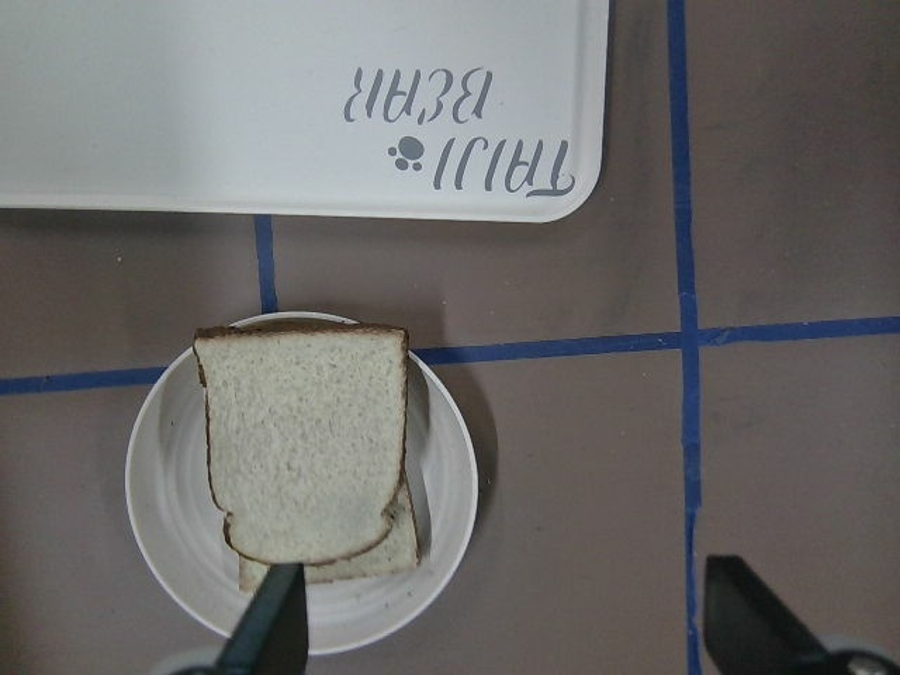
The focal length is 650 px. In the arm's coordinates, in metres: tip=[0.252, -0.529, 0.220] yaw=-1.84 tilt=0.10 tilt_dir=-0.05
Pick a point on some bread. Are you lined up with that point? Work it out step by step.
Bread: pixel (304, 400)
Spot straight below the gripper: (482, 427)
Offset right in the picture ~ -0.094 m
Offset up in the picture ~ 0.025 m
Picture right, in the arm's axes = (cos(yaw), sin(yaw)) = (cos(-1.84), sin(-1.84)) = (-0.266, -0.964)
Picture up, in the arm's axes = (-sin(yaw), cos(yaw)) = (0.964, -0.266)
Move = offset right * picture right + offset up * picture up = -0.094 * (-0.266, -0.964) + 0.025 * (0.964, -0.266) = (0.049, 0.084) m
Goal = tip + move = (0.252, -0.529) + (0.049, 0.084) = (0.301, -0.445) m
Length of the move = sqrt(0.049**2 + 0.084**2) = 0.097 m
Lined up (within 0.02 m)? 0.097 >= 0.02, so no
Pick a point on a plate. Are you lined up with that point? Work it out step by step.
Plate: pixel (176, 519)
Spot straight below the gripper: (482, 427)
Offset right in the picture ~ -0.182 m
Offset up in the picture ~ -0.049 m
Picture right, in the arm's axes = (cos(yaw), sin(yaw)) = (cos(-1.84), sin(-1.84)) = (-0.266, -0.964)
Picture up, in the arm's axes = (-sin(yaw), cos(yaw)) = (0.964, -0.266)
Move = offset right * picture right + offset up * picture up = -0.182 * (-0.266, -0.964) + (-0.049) * (0.964, -0.266) = (0.001, 0.188) m
Goal = tip + move = (0.252, -0.529) + (0.001, 0.188) = (0.253, -0.341) m
Length of the move = sqrt(0.001**2 + 0.188**2) = 0.188 m
Lined up (within 0.02 m)? 0.188 >= 0.02, so no
